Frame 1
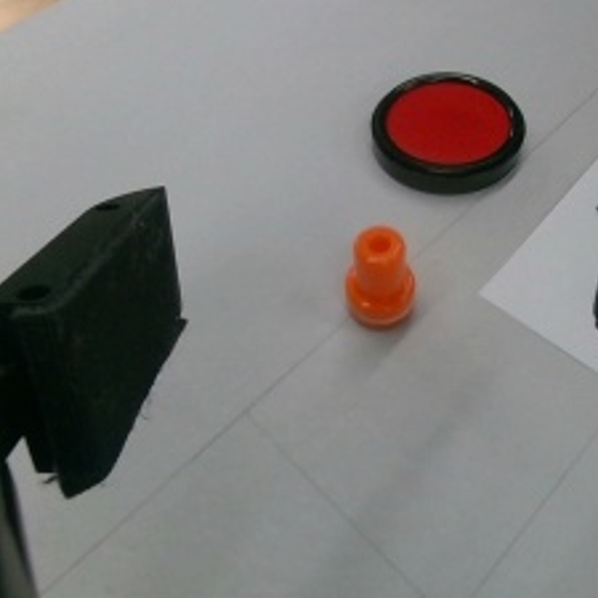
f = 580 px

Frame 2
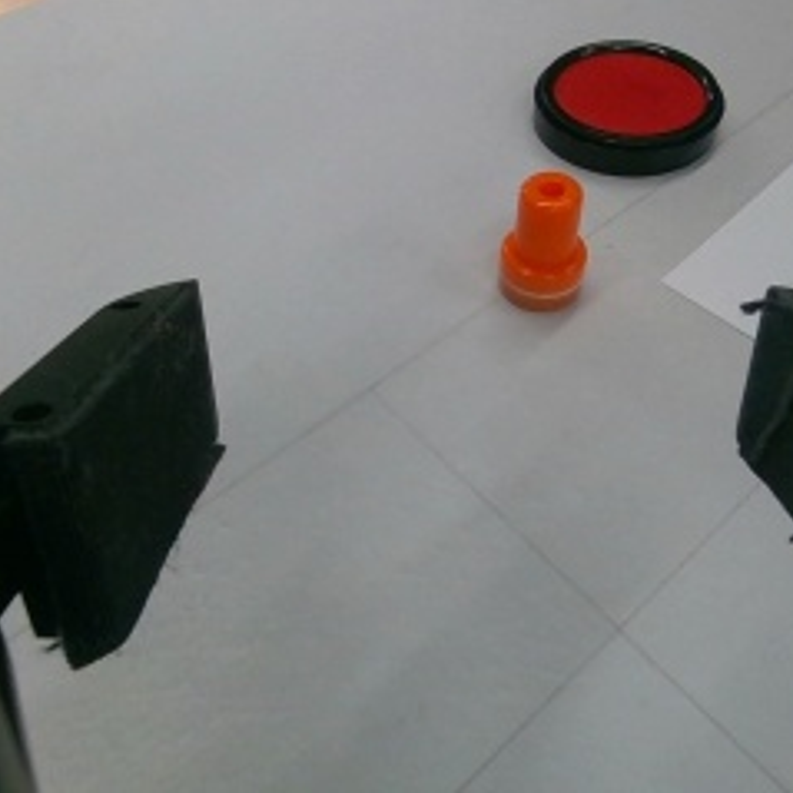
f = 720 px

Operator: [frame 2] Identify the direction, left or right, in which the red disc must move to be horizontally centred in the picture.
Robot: left
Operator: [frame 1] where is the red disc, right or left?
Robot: right
